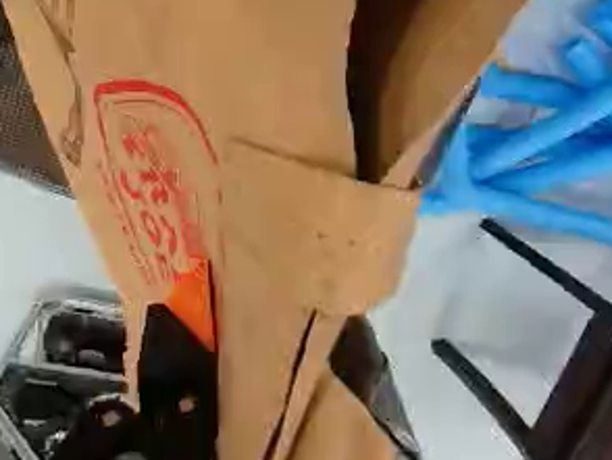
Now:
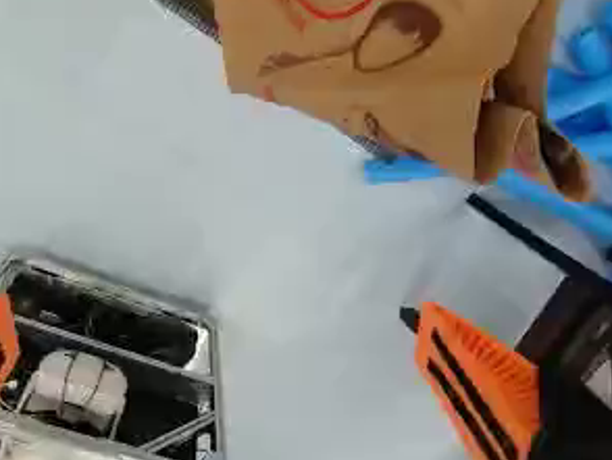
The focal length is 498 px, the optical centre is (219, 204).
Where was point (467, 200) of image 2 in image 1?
[480, 226]
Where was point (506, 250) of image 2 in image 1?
[533, 266]
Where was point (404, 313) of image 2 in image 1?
[436, 345]
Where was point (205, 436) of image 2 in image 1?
out of view
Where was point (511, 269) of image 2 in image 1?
[541, 284]
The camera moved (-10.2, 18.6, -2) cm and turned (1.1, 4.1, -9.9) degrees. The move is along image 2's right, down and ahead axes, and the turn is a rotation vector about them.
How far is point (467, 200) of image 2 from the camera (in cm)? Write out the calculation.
Same point in image 1: (480, 226)
Lens distortion: small
Corrected for the turn = (480, 226) rotated by (-1.1, -4.1, 9.9) degrees = (429, 275)
Parallax in y = 275 - 200 = 75 px
Pixels from centre = 275 - 204 = 71 px
Depth = (focal length · move down - pixels from centre · move ahead) / parallax = (498 · 18.6 - 71 · (-2)) / 75 = (9262.8 - (-142)) / 75 = 9404.8 / 75 = 125.4 cm
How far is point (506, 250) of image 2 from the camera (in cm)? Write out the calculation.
Same point in image 1: (533, 266)
Lens distortion: small
Corrected for the turn = (533, 266) rotated by (-1.1, -4.1, 9.9) degrees = (471, 321)
Parallax in y = 321 - 250 = 71 px
Pixels from centre = 321 - 204 = 117 px
Depth = (focal length · move down - pixels from centre · move ahead) / parallax = (498 · 18.6 - 117 · (-2)) / 71 = (9262.8 - (-234)) / 71 = 9496.8 / 71 = 133.8 cm
